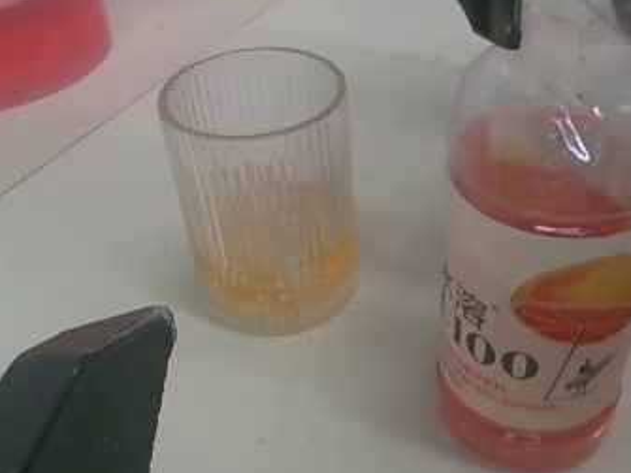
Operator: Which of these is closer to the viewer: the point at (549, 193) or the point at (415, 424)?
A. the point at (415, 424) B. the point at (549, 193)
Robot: B.
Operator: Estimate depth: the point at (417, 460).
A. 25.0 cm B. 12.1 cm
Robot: A.
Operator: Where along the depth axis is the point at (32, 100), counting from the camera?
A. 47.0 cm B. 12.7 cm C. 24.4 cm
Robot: A.
